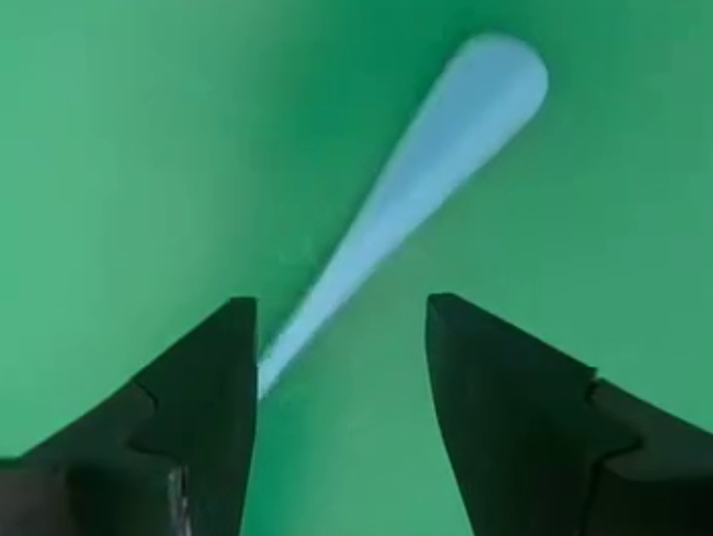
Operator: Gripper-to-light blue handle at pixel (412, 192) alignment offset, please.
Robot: right 1.9 cm and up 1.0 cm
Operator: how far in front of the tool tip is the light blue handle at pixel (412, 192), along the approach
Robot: 4.6 cm
